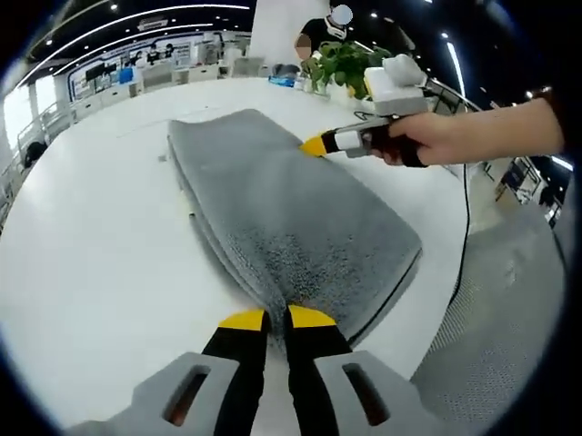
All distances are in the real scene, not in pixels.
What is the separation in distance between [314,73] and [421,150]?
0.64 metres

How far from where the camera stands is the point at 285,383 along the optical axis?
0.09 metres

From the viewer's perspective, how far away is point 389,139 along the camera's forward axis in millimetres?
197

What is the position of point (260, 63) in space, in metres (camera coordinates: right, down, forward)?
(-0.344, -2.267, 2.076)

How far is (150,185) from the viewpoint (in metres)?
0.19

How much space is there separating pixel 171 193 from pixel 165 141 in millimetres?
156

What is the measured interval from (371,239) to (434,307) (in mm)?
108

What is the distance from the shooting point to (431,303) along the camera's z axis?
0.14 meters

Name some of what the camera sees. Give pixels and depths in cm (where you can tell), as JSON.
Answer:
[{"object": "grey towel", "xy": [291, 213], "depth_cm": 17.4}, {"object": "green plant", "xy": [340, 63], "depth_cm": 49.1}, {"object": "white table", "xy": [91, 237]}]

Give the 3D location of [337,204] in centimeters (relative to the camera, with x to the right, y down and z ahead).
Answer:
(5.4, -1.6, 19.1)

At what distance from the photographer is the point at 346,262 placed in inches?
5.79

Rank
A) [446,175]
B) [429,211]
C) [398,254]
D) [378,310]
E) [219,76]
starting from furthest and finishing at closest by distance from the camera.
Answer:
[219,76] > [446,175] > [429,211] > [398,254] > [378,310]

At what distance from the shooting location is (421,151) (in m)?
0.17

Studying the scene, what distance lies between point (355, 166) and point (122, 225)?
32.7cm

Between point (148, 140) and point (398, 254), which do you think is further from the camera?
point (148, 140)

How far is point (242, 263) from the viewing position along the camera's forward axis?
0.13 meters

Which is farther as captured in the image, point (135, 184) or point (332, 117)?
point (332, 117)

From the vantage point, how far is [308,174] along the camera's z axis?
21.8cm
